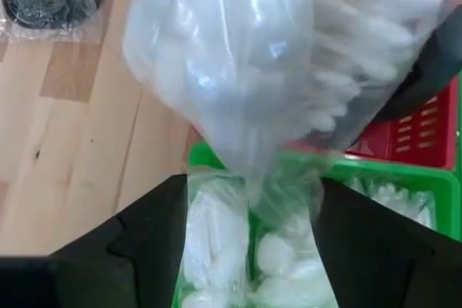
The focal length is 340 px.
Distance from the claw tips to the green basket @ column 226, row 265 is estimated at 0.078 m.
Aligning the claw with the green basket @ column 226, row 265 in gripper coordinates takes 0.005 m to the left and 0.067 m down.
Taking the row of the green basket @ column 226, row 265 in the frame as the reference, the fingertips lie above it.
